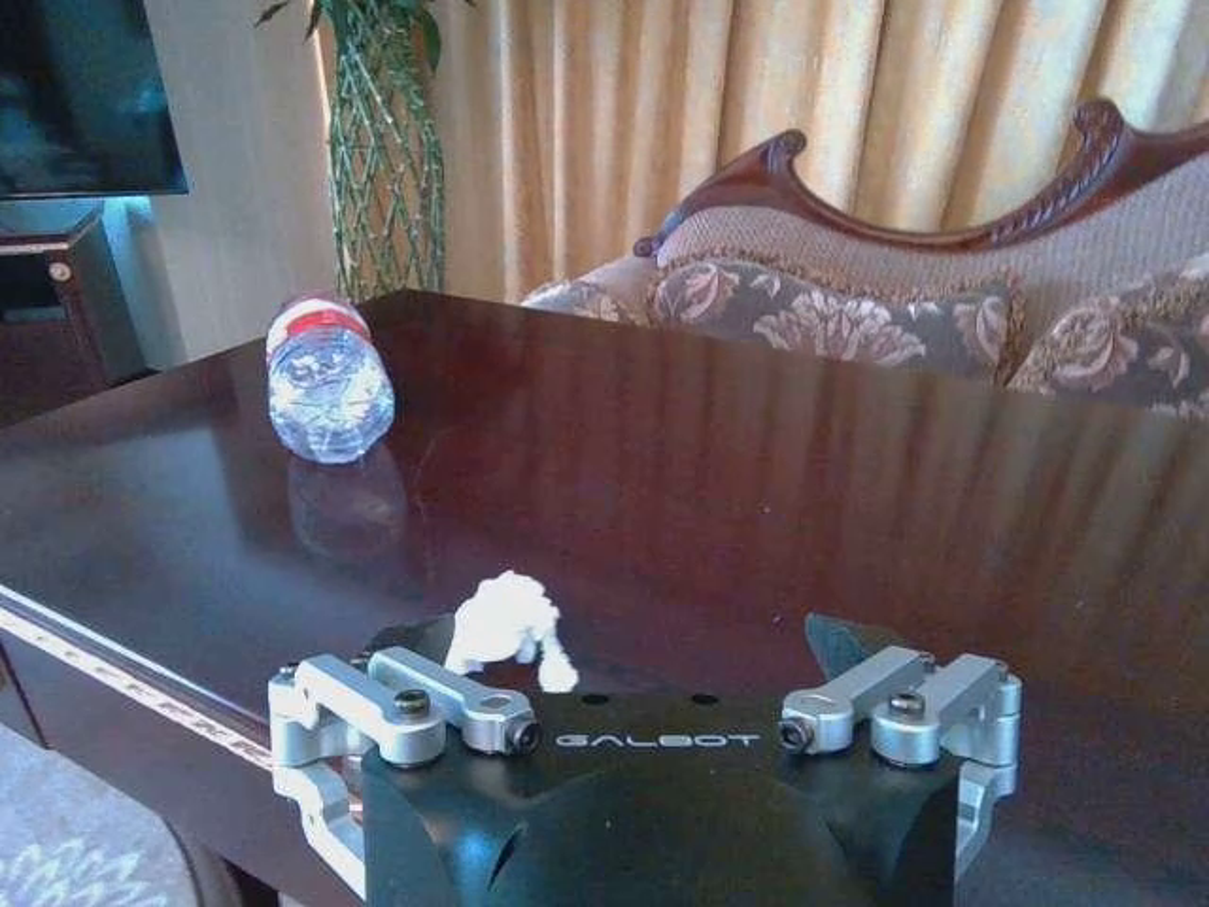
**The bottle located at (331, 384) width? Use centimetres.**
Close to 6.4 centimetres.

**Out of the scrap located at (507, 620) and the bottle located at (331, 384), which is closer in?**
I'd say the scrap.

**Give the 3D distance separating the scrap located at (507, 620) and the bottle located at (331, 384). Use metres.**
Around 0.203 metres, point to point.

